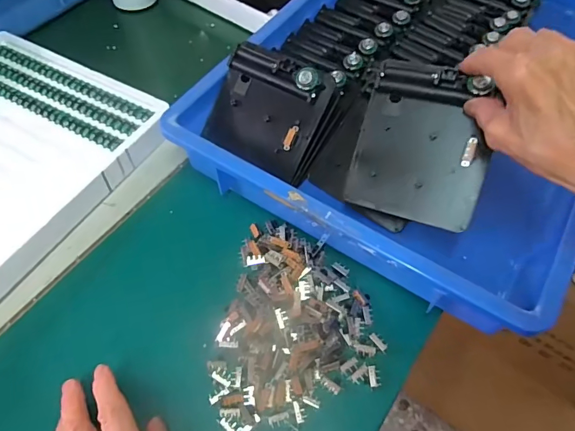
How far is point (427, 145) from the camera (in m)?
0.36
